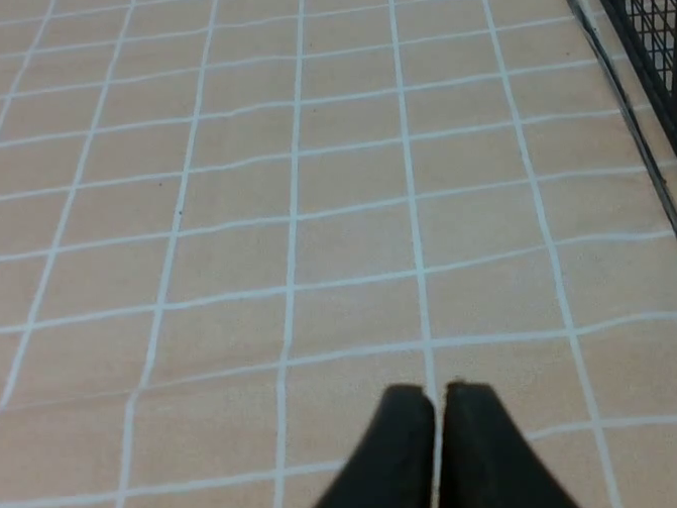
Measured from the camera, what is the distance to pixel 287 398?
0.981 ft

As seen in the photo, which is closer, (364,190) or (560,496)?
(560,496)

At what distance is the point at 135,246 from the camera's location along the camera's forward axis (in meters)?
0.37

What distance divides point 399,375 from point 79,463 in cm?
10.3

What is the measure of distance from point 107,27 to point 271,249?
8.69 inches

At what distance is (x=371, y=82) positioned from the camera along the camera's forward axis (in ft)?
1.39

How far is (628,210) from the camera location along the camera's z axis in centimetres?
33.2

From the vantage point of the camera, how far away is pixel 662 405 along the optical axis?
0.27m

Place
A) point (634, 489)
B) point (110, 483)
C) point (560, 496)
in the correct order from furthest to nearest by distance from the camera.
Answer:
1. point (110, 483)
2. point (634, 489)
3. point (560, 496)

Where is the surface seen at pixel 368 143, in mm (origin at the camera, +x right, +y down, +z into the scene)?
(13, -47, 390)

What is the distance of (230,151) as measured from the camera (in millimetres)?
404

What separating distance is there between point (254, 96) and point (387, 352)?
6.96 inches

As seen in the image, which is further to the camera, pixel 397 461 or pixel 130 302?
pixel 130 302

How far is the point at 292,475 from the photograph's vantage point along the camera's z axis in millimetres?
278

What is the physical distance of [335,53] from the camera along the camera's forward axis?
0.45 meters

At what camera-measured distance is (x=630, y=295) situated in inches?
11.92

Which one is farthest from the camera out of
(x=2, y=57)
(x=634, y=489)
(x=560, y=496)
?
(x=2, y=57)

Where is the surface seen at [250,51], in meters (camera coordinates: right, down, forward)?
(-0.044, -0.103, 0.463)

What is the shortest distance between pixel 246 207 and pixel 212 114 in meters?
0.07

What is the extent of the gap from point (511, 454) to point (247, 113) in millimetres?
345

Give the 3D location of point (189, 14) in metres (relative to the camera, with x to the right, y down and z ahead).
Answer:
(-0.081, -0.131, 0.503)

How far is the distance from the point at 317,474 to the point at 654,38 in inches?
8.13

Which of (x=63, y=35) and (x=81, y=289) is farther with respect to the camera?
(x=63, y=35)
